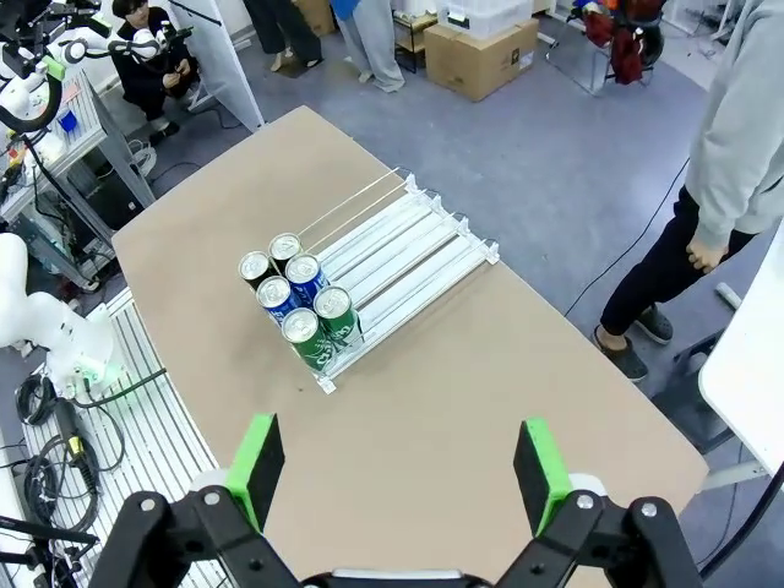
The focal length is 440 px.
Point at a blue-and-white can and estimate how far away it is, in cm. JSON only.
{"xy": [306, 276], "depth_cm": 62.8}
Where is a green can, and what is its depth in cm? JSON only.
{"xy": [303, 331], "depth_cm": 58.9}
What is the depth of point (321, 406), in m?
0.684
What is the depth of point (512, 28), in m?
2.028
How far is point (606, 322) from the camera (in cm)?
144.5
